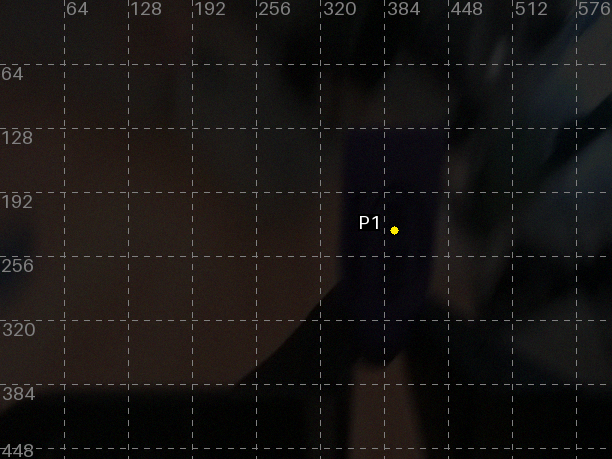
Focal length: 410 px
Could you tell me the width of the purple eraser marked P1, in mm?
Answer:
19 millimetres
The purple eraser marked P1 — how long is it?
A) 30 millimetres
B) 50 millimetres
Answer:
B
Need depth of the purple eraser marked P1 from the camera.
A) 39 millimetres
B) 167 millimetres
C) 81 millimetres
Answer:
C
